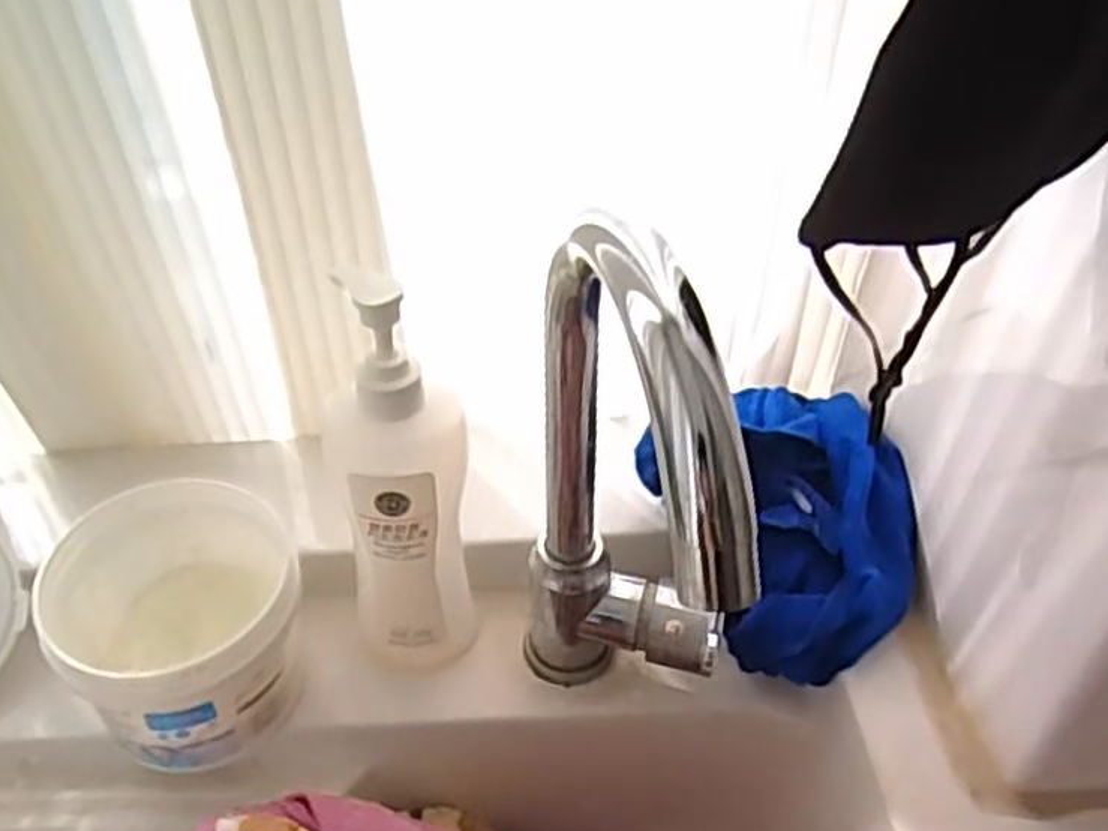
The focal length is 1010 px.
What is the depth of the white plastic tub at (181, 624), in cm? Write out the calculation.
Edges: (165, 480), (165, 771)
Physical size ≈ 15.2 cm
Apparent size = 771 − 480 = 291 px
Depth = focal length × physical size ÷ apparent size = 1010 × 15.2 ÷ 291 = 52.8 cm
